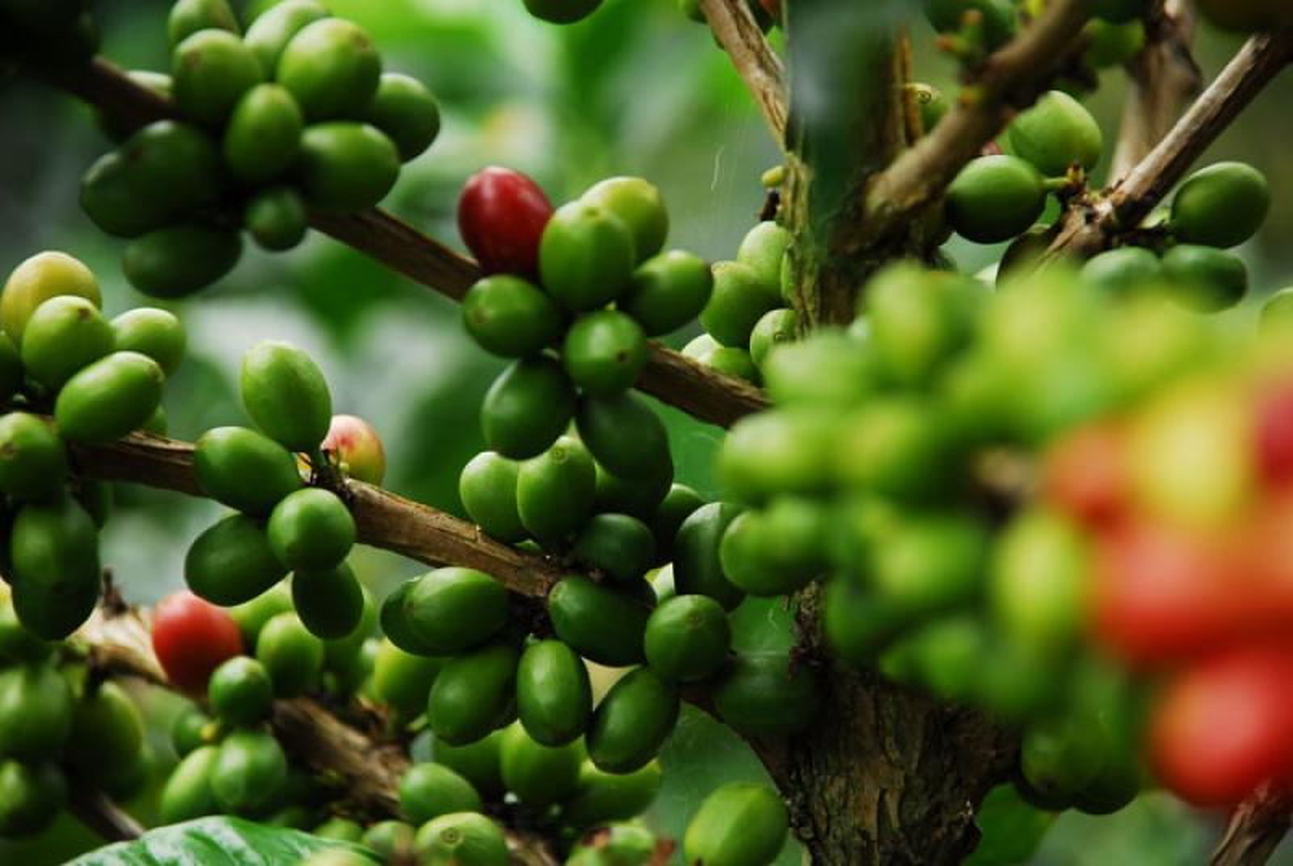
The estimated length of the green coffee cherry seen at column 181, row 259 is 1.6 cm.
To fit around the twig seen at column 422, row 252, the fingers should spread 0.6 cm.
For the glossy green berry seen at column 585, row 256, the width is 1.3 cm.
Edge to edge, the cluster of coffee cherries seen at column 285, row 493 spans 2.7 cm.
